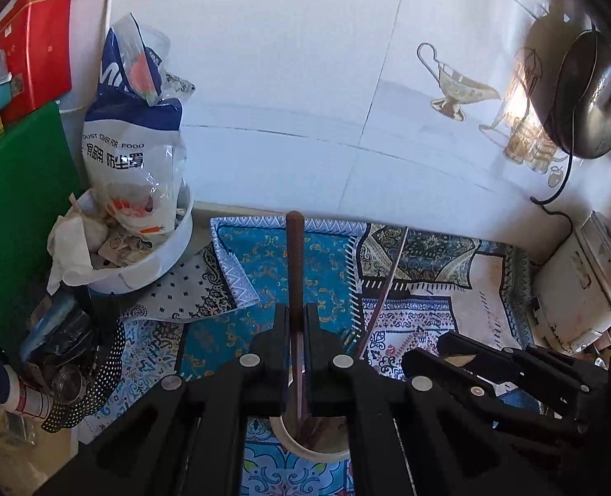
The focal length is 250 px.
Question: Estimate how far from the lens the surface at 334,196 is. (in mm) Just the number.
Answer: 353

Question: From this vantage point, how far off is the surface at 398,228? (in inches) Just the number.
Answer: 14.6

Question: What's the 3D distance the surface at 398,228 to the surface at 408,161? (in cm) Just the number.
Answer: 10.9

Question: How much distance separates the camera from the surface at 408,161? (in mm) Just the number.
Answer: 303

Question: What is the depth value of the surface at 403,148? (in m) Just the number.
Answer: 0.290

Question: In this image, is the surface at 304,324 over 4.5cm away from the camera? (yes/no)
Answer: yes

